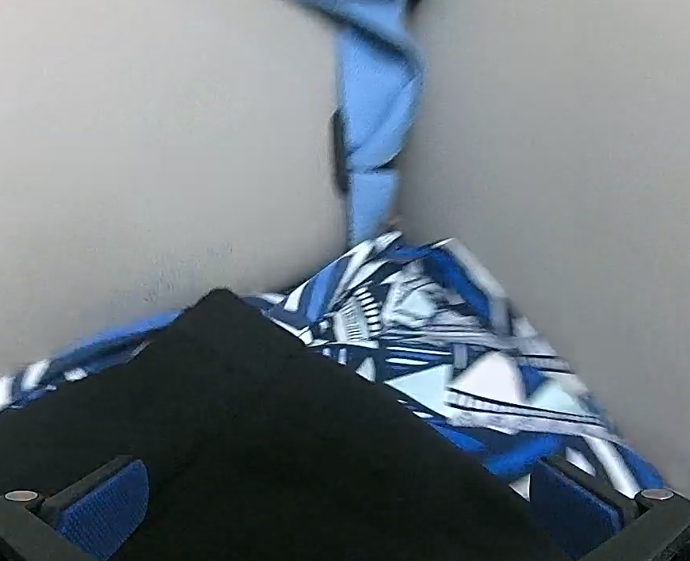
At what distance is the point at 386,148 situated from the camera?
28.0 cm

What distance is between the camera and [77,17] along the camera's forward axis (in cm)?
20.6

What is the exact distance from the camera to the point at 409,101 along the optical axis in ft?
0.928

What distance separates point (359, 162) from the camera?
0.276m

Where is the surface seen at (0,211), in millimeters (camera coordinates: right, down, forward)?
(-122, -26, 184)

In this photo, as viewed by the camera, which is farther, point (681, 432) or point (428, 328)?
point (428, 328)

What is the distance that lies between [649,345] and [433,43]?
0.181 m

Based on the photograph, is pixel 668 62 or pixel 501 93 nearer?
pixel 668 62

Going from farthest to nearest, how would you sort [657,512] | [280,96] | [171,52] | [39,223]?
[280,96] > [171,52] > [39,223] > [657,512]

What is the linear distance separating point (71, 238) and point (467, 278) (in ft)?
0.587

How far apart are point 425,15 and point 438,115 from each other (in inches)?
2.38

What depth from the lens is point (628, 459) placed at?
8.91 inches

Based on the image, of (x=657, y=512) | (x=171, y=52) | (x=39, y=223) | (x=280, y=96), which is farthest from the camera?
(x=280, y=96)

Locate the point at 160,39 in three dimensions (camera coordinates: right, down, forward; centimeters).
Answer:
(-7.6, -10.1, 22.4)

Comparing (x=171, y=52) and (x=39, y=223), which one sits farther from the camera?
(x=171, y=52)

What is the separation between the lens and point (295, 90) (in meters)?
0.261

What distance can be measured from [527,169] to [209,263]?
0.475 ft

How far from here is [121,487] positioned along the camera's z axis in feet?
0.369

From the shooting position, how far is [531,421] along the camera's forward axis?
24.2cm

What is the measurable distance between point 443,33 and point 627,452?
0.220 metres

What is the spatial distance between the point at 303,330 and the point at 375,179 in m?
0.083

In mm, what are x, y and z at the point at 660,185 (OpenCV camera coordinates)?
(129, -40, 216)

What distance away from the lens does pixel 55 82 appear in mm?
198
